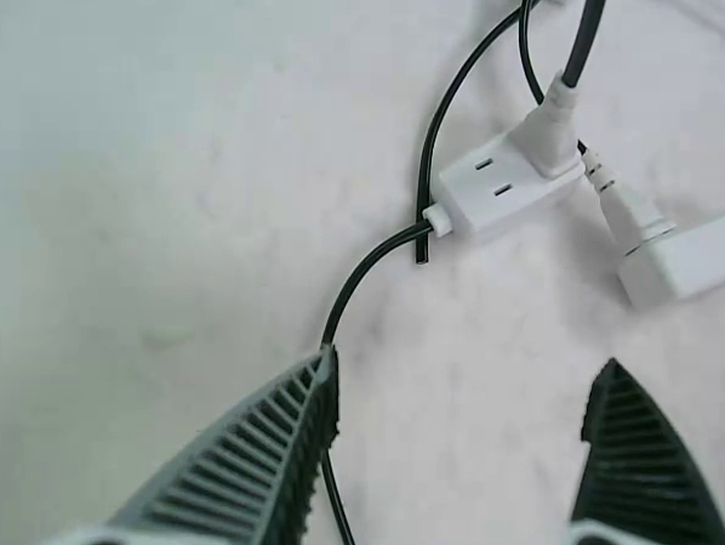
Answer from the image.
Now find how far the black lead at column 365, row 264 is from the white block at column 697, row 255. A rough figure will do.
It comes to 10 cm.
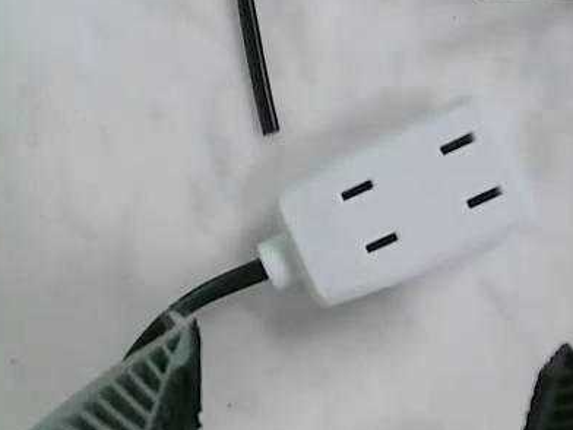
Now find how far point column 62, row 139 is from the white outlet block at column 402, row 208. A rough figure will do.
It comes to 9 cm.
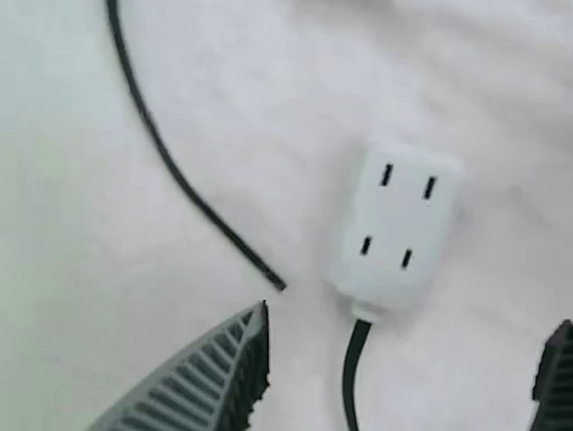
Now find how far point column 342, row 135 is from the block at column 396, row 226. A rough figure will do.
It comes to 3 cm.
